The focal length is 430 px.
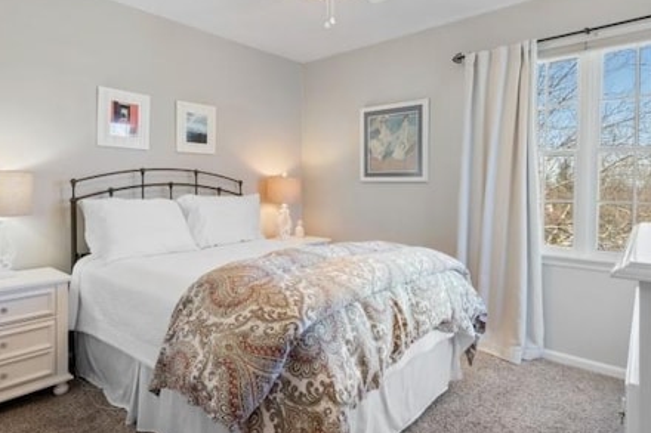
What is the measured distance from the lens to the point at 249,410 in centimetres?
150

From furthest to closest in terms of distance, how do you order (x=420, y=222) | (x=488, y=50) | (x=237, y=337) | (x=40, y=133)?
(x=420, y=222) → (x=488, y=50) → (x=40, y=133) → (x=237, y=337)

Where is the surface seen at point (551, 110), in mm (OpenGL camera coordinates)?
(1662, 797, -3194)

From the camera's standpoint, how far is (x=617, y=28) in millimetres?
2788

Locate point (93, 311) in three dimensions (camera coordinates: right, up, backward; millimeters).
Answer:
(-1359, -548, -2487)

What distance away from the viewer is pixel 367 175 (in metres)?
4.19

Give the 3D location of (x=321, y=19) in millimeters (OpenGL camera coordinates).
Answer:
(-38, 1660, -3492)

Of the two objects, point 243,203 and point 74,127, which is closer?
point 74,127

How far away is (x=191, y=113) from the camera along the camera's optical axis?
3.61m

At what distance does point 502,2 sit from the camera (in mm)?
3161

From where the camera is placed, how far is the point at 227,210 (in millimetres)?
3424

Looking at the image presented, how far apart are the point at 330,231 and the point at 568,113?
2388mm

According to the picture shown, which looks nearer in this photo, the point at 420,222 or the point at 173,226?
the point at 173,226

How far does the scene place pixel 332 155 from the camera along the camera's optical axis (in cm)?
444

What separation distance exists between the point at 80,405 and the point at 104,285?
662 mm

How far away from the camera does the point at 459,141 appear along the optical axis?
3577 millimetres

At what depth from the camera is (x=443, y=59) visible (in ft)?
11.8

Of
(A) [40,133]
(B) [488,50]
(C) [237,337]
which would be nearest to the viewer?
(C) [237,337]

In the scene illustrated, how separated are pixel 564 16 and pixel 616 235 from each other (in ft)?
5.13

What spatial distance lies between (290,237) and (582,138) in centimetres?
257

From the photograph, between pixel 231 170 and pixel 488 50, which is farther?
pixel 231 170

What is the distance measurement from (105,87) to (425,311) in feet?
8.81

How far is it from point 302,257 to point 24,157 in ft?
6.60
